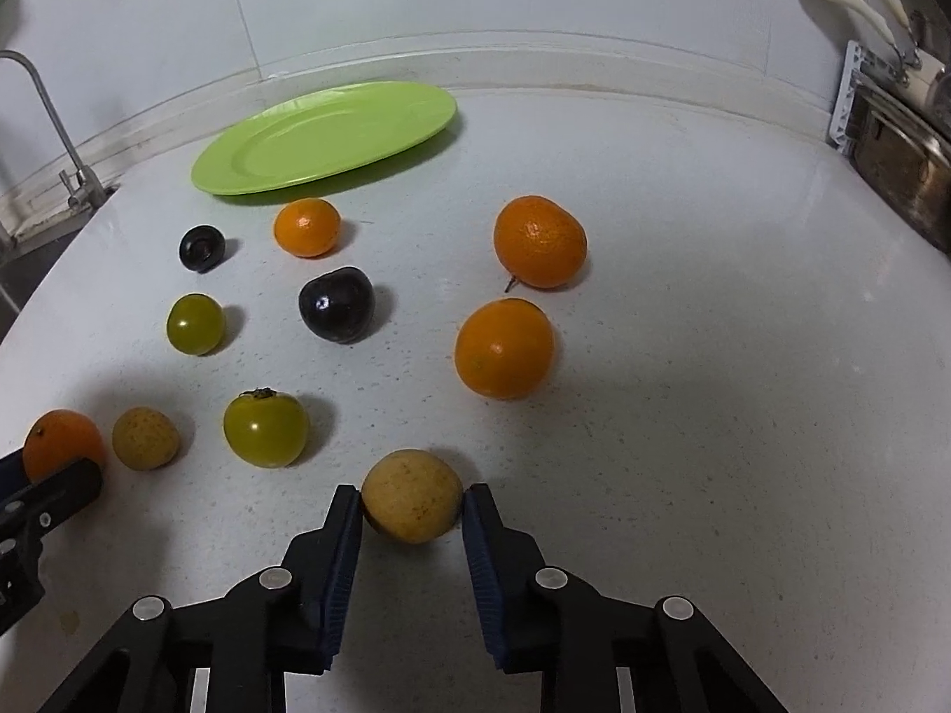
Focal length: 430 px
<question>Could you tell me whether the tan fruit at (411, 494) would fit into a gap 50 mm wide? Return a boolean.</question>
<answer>true</answer>
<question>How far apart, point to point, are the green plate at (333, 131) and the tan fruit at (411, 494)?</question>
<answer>324 mm</answer>
